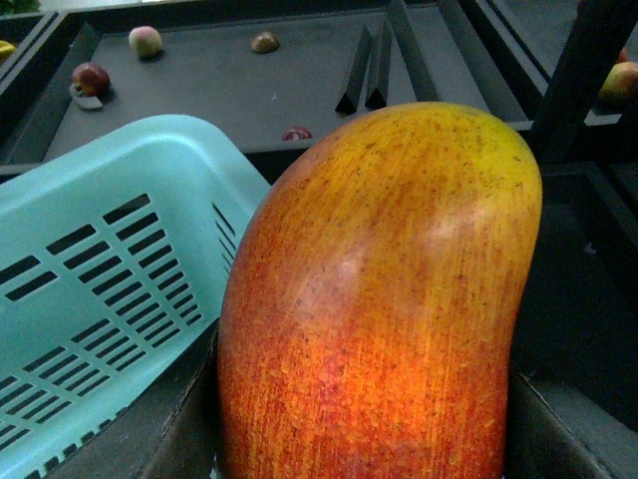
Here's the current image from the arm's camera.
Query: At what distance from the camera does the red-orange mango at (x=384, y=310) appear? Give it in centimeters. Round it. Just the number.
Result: 6
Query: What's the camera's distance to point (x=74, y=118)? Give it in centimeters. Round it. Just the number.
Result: 95
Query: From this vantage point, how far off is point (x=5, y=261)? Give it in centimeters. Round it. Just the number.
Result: 19
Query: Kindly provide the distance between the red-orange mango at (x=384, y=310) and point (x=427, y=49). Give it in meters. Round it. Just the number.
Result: 1.14
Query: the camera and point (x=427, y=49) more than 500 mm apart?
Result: Yes.
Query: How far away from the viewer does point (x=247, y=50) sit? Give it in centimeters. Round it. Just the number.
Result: 111
